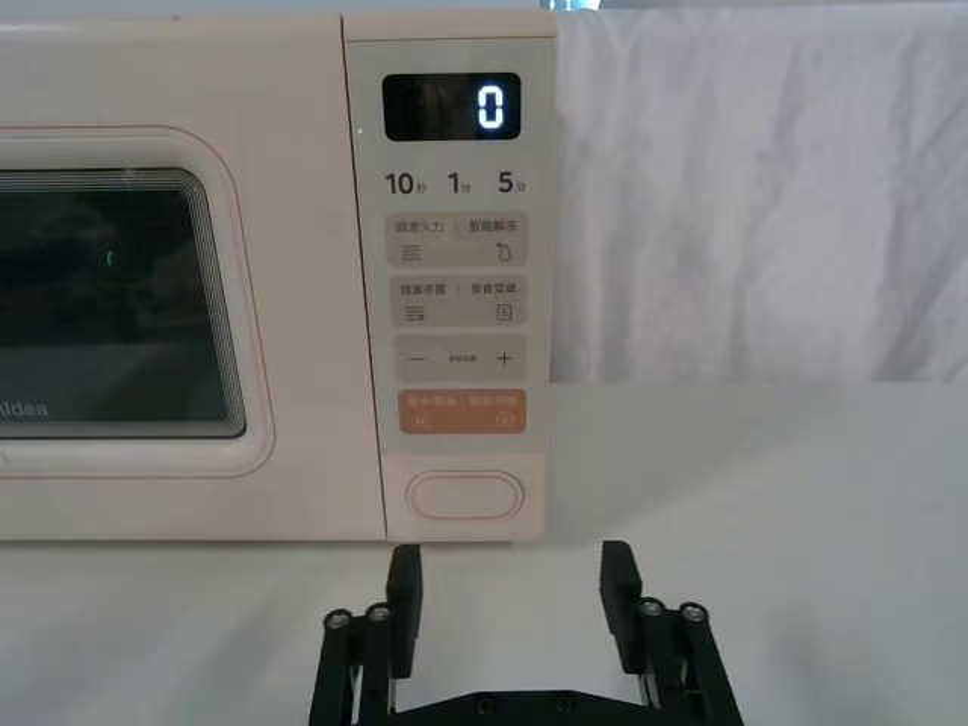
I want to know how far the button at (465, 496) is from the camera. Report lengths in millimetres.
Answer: 291 mm
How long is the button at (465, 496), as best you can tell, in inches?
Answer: 2.2 in
